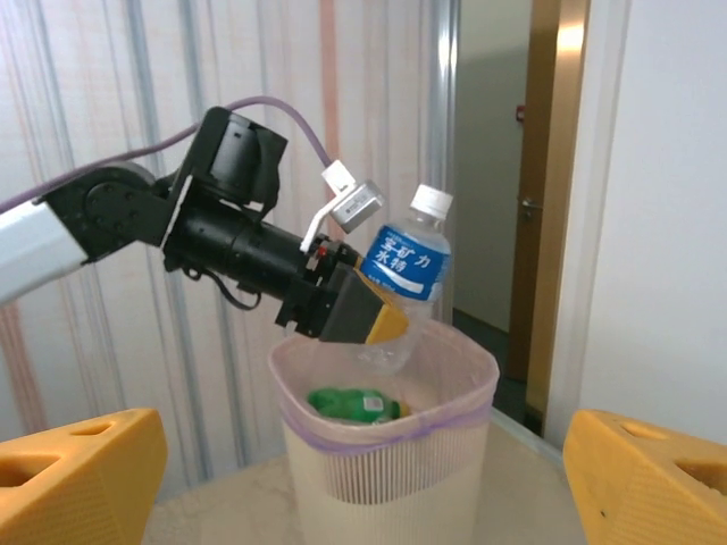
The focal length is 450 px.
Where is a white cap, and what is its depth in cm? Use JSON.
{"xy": [429, 201], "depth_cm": 36.4}
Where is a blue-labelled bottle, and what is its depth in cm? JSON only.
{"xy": [407, 258], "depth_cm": 35.7}
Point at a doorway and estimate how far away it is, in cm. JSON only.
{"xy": [495, 221], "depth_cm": 278.9}
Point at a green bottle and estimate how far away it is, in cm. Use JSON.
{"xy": [357, 405], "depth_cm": 62.6}
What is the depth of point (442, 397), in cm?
65.7
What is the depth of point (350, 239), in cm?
87.3
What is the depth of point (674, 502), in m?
0.06
